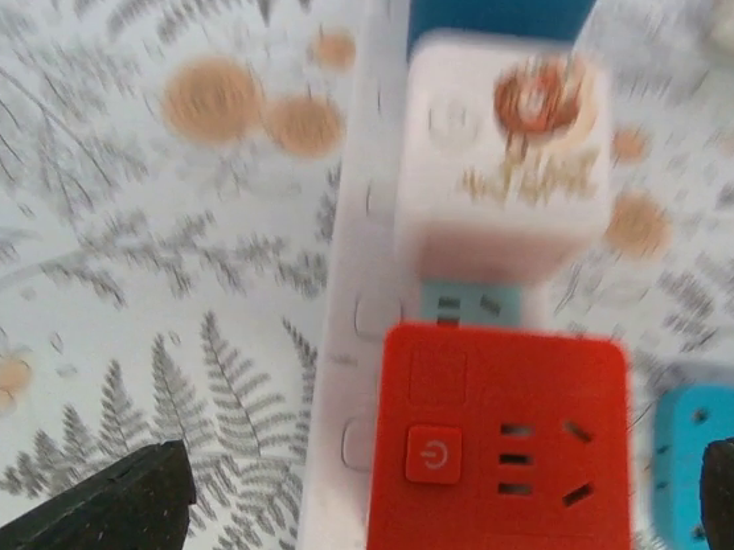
- Give me the direct distance from the surface at (480, 114) to the surface at (683, 146).
- 5.8 inches.
- What's the z-distance of the surface at (708, 110) from the camera?
- 9.7 inches.
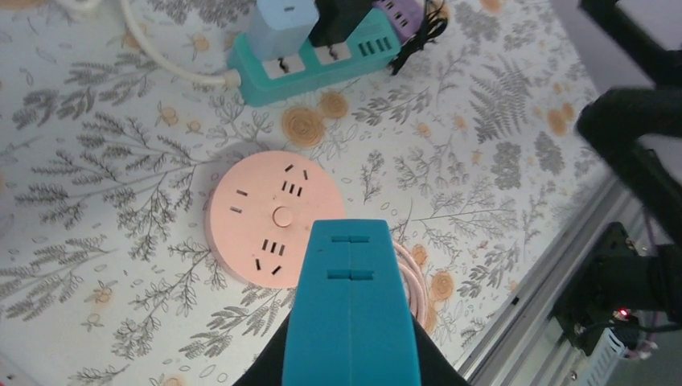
- Give me the direct distance from the surface at (597, 63) to the surface at (578, 285).
- 15.1 inches.
- What's the z-distance of the surface at (169, 330) from the camera?
- 9.1 inches.
